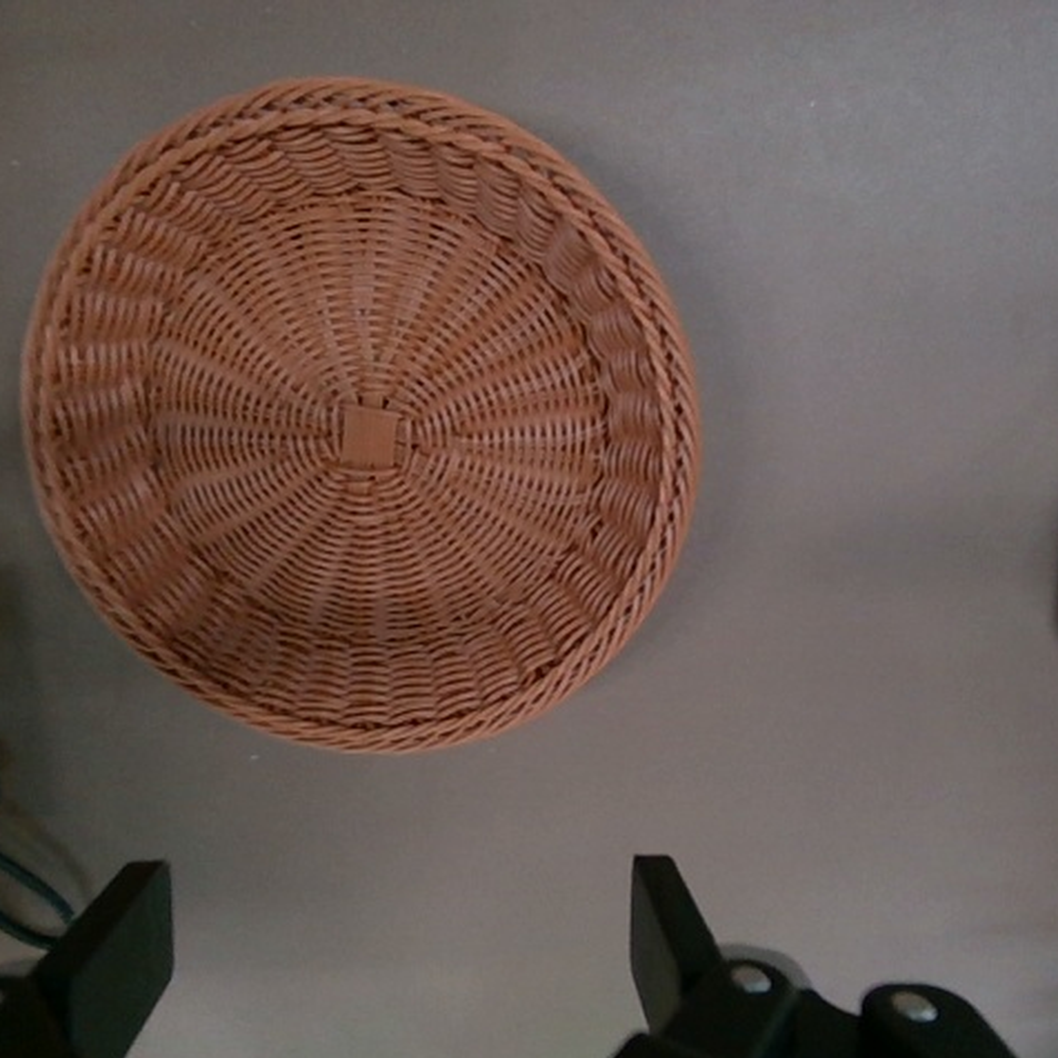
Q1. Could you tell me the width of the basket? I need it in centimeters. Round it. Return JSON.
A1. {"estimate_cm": 29}

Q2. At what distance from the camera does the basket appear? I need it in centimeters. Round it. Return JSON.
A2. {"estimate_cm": 40}

